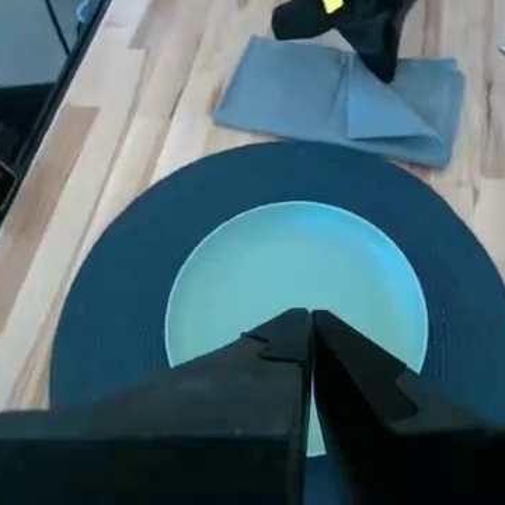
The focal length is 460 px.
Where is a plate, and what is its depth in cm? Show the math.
Pixel: (293, 281)
Edges: (174, 282), (420, 288)
Size in pixels = √((420 − 174)² + (288 − 282)²) = 246 px
Real size ≈ 19.6 cm
Depth = focal length × real size ÷ size in pixels = 460 × 19.6 ÷ 246 = 36.7 cm
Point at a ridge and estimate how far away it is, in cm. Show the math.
Pixel: (357, 86)
Edges: (234, 72), (461, 117)
Size in pixels = √((461 − 234)² + (117 − 72)²) = 231 px
Real size ≈ 24.2 cm
Depth = focal length × real size ÷ size in pixels = 460 × 24.2 ÷ 231 = 48.2 cm
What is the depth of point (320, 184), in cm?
42.5
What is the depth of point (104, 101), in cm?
50.1
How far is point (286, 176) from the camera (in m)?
0.433
